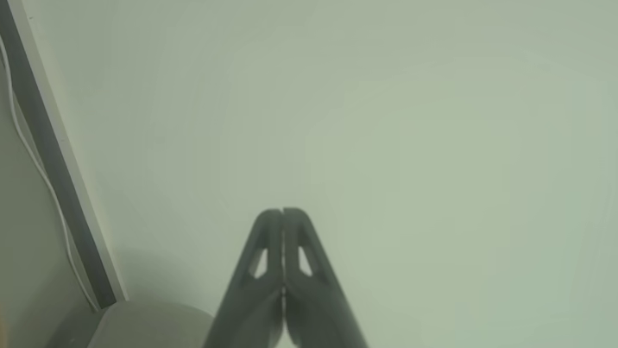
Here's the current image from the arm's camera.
Please tell me the depth of point (x=168, y=309) as seen from the camera. Measure in metres. Answer: Roughly 0.80m.
Could you check if point (x=128, y=138) is closer to the camera than 0.6m? Answer: No.
Please report the distance between the lens and point (x=335, y=141). Measure in metres. Answer: Roughly 0.78m.
Judging from the image, how far is point (x=138, y=160) from point (x=168, y=309), in metres? Answer: Roughly 0.30m.
What is the Euclidean distance between point (x=519, y=302) and point (x=128, y=138), in metres? Answer: Roughly 0.89m.
Checking: how far is point (x=138, y=160) from my camera right now, in metres? Answer: Roughly 0.81m.
